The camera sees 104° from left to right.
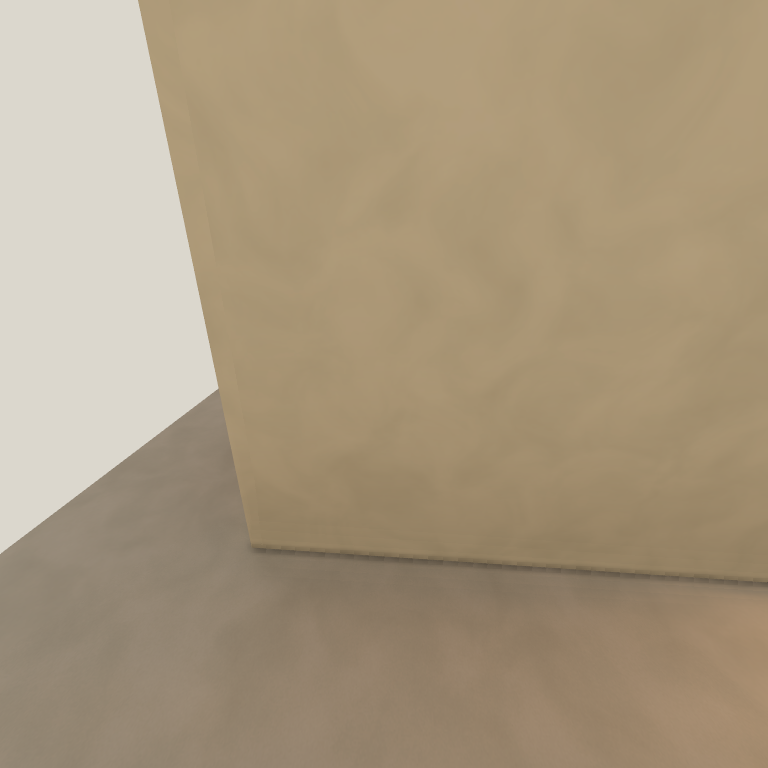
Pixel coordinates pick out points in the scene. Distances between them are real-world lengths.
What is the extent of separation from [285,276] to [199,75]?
53.9 centimetres

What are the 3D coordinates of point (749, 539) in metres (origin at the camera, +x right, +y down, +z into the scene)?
(1.721, 0.732, 1.393)

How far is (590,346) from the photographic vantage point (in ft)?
3.46

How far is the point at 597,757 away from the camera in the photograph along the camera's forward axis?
95.2 cm

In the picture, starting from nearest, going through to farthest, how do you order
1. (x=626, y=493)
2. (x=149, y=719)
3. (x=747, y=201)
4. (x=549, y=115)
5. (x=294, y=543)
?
(x=549, y=115)
(x=747, y=201)
(x=149, y=719)
(x=626, y=493)
(x=294, y=543)

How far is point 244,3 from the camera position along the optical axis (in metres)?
0.74

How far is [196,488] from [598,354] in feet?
7.59

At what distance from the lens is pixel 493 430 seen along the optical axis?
1.21 meters

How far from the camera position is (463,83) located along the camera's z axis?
785 mm

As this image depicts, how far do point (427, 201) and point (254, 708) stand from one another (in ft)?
5.83

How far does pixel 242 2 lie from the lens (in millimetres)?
741

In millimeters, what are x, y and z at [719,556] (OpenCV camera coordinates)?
(1640, 843, 1446)

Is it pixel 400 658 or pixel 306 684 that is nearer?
pixel 306 684

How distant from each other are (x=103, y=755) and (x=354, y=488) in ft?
3.57

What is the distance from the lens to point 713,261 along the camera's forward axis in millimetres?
929

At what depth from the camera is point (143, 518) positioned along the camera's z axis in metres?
1.71

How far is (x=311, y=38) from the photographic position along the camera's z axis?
2.501ft

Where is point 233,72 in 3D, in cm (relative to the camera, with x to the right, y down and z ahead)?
(-40.5, -83.8, 79.6)

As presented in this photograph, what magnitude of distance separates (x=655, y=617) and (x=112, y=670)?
2246 millimetres

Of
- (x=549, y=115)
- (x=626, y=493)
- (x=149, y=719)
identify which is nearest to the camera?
(x=549, y=115)

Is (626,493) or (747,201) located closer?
(747,201)

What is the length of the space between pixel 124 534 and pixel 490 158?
93.72 inches
